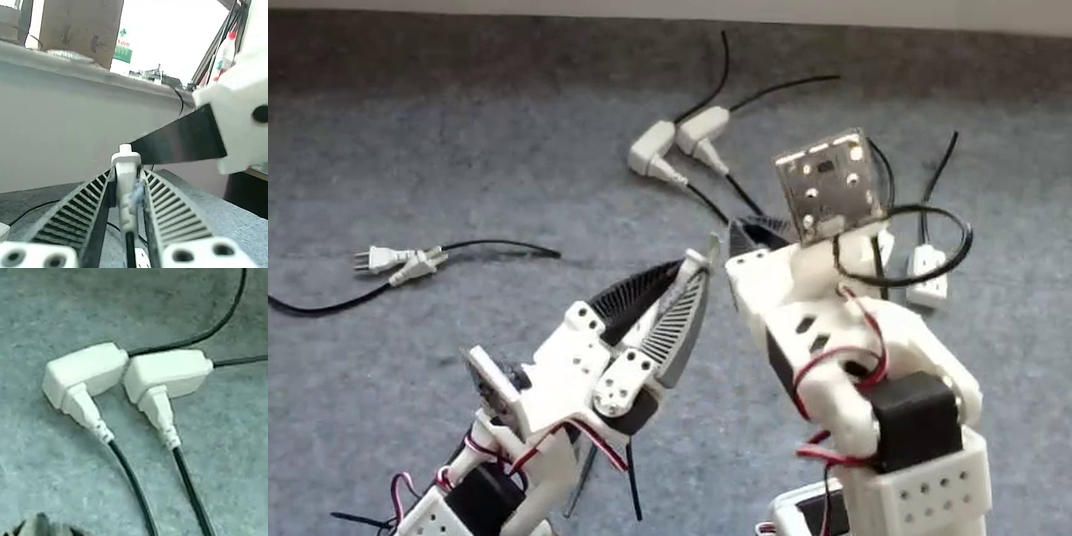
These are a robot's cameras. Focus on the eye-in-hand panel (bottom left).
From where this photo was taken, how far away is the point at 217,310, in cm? 42.9 cm
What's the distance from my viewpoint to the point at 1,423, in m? 0.355 m
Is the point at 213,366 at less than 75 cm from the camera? Yep
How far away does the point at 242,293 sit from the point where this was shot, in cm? 43.9 cm
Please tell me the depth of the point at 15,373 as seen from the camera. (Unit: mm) 376 mm
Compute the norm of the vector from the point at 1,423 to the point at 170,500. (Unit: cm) 10.9 cm
